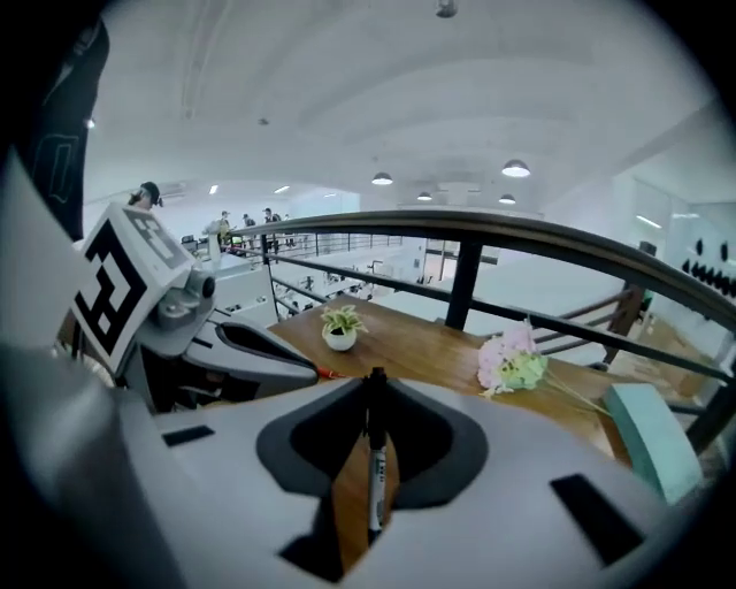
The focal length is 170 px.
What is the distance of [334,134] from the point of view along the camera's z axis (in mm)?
2984

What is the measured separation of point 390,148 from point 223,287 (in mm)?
4852

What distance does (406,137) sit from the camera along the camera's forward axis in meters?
3.149

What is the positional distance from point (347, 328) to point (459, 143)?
4785 millimetres

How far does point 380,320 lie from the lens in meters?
0.457

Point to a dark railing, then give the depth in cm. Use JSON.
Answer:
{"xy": [461, 269], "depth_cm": 43.6}

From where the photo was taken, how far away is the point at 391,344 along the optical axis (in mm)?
361

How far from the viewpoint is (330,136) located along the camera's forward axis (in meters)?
3.038

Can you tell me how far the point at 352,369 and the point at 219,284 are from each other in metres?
0.496

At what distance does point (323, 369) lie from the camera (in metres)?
0.285

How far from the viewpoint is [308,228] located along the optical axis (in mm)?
748

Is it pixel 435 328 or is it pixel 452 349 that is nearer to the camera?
pixel 452 349

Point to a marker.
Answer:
(374, 459)

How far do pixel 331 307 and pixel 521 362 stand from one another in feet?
1.569

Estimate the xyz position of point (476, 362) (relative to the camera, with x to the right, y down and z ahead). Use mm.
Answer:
(200, 141, 300)

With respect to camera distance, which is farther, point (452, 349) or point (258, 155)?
point (258, 155)

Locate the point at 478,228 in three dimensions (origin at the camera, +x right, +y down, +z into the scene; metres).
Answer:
(0.247, -0.152, 0.364)

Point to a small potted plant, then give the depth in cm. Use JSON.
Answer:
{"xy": [338, 329], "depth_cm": 32.5}

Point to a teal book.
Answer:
(650, 444)

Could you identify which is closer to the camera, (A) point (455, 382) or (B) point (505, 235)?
(A) point (455, 382)

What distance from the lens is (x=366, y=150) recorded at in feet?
12.388
